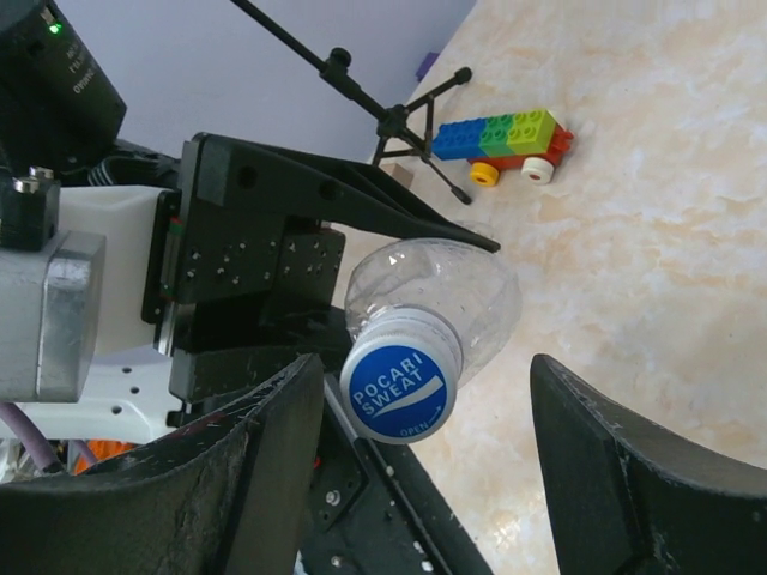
(1) If this photo were rotated 90 degrees clockwise, would the toy brick car end up nearer the bottom or top?
A. bottom
B. top
Solution: A. bottom
(2) To close the sideways distance to the toy brick car, should the arm shift right or left as seen by the wrist camera?
A. left
B. right
Solution: B. right
(3) Suppose you list the objects from nearest to farthest relative to the camera. Is the toy brick car listed later than the cap at column 400, row 376?
A. no
B. yes
Solution: B. yes
